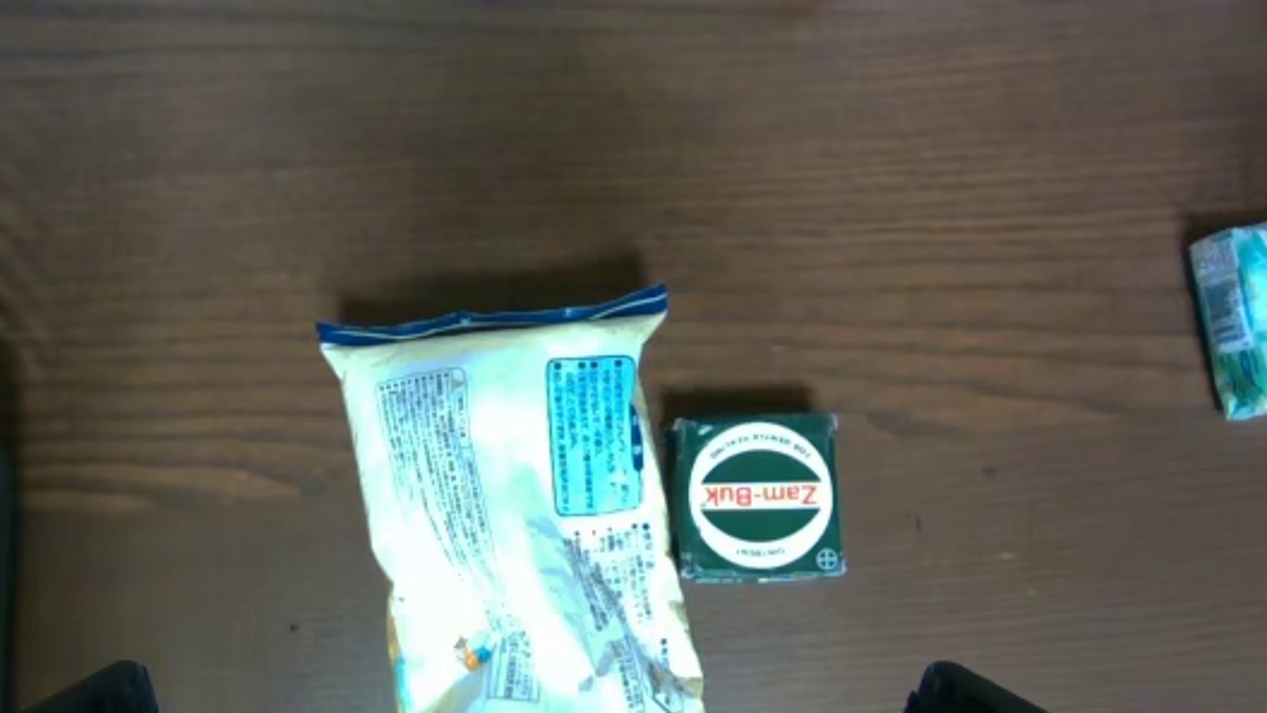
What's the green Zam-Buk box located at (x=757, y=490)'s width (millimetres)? 63 mm
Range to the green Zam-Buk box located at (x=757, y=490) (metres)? 0.298 m
